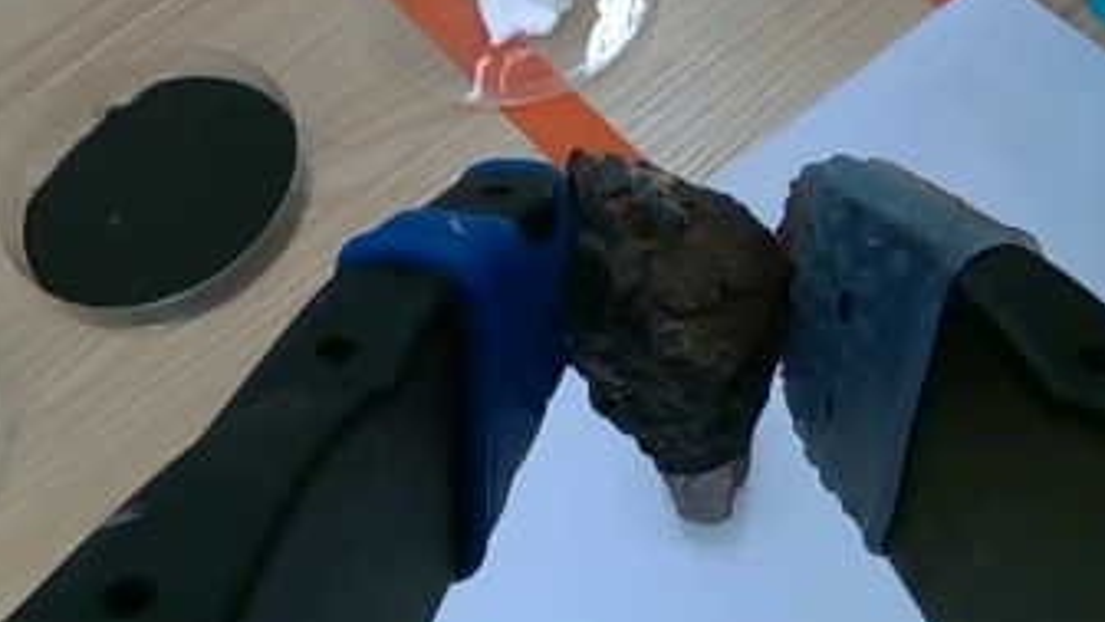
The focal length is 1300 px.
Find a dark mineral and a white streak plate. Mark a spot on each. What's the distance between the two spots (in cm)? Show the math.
Dark mineral: pixel (662, 360), depth ≈ 13.2 cm
White streak plate: pixel (1047, 172), depth ≈ 33.7 cm
Gap in the image plane ≈ 11.9 cm
Depth gap = 33.7 - 13.2 = 20.5 cm
Distance = sqrt(gap in the image plane^2 + depth gap^2) = sqrt(11.9^2 + 20.5^2) = 23.7 cm
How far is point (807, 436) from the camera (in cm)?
13.9
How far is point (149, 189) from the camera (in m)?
0.367
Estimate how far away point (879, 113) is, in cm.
35.4
